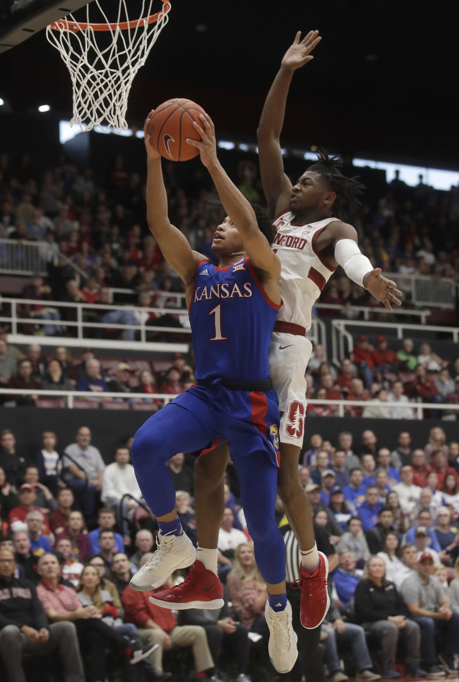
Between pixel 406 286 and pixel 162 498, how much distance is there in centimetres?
1628

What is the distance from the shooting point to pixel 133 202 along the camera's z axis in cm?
1886

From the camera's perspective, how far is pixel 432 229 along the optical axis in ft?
75.7

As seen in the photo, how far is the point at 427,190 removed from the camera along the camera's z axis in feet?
79.9

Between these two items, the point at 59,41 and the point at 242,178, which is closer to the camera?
the point at 59,41

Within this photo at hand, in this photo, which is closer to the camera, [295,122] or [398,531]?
[398,531]

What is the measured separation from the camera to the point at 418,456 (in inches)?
547

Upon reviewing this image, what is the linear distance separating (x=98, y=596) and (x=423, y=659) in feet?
14.2

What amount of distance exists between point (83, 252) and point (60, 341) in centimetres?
259

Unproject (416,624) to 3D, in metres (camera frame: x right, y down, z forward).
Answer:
(2.26, 3.42, 11.06)

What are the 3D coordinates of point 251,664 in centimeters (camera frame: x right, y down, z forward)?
(24, 363, 1030)

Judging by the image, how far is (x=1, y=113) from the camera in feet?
60.8

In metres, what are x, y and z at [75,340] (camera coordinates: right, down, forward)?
(-2.40, -0.01, 14.29)

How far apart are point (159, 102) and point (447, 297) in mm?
8178

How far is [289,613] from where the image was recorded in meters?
5.52

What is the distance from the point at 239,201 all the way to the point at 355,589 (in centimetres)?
719

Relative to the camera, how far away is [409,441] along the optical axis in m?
14.7

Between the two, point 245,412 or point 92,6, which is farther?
point 92,6

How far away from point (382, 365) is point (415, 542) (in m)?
5.02

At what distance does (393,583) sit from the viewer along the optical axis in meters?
11.2

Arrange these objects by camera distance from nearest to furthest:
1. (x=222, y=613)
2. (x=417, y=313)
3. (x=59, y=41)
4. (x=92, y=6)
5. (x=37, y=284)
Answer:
(x=59, y=41) → (x=92, y=6) → (x=222, y=613) → (x=37, y=284) → (x=417, y=313)

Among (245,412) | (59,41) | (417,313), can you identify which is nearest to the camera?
(245,412)

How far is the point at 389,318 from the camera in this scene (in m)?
18.8
